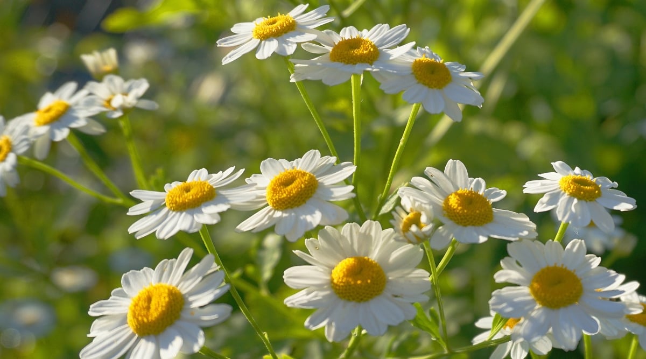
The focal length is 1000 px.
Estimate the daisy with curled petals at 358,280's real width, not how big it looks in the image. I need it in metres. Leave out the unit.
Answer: 0.023
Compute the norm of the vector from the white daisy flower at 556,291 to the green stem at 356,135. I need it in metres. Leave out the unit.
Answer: 0.047
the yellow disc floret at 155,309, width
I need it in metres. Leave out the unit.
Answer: 0.010
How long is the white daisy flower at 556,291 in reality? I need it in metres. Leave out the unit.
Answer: 0.024
